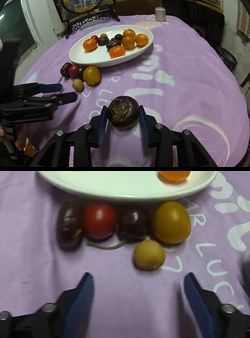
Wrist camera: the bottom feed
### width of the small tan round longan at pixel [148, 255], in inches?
1.0 in

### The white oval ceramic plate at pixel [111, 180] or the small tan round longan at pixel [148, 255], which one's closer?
the small tan round longan

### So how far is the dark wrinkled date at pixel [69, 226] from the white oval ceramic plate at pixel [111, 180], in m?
0.087 m

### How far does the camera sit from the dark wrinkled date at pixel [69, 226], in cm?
11.8 cm

